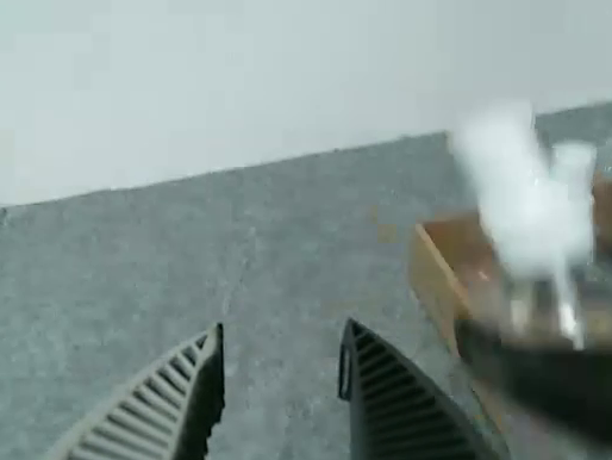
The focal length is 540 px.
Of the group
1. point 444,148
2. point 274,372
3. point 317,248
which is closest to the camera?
point 274,372

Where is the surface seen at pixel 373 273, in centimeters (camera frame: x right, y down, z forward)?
(4.5, 2.9, 35.9)

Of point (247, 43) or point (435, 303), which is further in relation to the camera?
point (247, 43)

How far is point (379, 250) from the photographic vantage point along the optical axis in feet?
1.229

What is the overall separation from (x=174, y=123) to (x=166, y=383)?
383 millimetres

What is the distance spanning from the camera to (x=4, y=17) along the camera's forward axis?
389 millimetres

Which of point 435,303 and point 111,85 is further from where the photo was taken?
point 111,85

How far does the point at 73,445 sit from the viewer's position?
0.269 feet

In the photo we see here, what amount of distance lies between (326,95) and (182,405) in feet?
1.323

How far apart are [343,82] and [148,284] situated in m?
0.237

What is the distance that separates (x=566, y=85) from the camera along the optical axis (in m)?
0.508

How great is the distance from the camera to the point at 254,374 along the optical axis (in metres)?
0.307

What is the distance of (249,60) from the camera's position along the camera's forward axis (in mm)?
439

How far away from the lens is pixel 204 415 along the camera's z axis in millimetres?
103

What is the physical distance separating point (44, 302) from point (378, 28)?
0.329 m

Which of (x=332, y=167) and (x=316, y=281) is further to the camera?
(x=332, y=167)

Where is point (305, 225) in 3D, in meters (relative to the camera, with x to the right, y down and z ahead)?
(0.000, -0.003, 0.399)

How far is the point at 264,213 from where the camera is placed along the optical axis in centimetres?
41.2

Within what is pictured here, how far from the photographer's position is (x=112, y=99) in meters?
0.435

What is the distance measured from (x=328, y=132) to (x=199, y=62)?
0.127 meters

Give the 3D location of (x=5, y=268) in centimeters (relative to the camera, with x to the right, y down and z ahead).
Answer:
(-22.1, 2.8, 38.6)

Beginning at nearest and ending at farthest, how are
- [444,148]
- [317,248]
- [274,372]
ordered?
[274,372] → [317,248] → [444,148]

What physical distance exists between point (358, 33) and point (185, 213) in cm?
20.2
